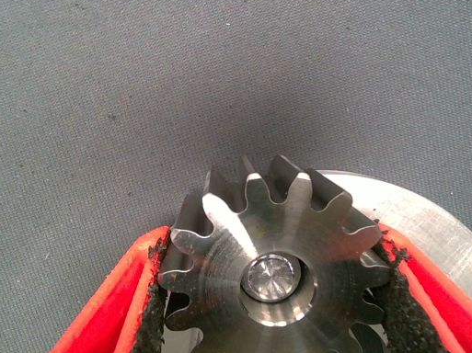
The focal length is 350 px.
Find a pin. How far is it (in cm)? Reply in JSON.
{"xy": [272, 280], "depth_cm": 7.6}
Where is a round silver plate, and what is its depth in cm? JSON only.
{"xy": [439, 235], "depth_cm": 10.8}
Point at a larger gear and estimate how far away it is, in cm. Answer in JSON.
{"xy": [224, 264], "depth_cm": 7.3}
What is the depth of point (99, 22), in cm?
10.0
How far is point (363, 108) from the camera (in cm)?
10.9
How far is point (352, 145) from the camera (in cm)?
11.0
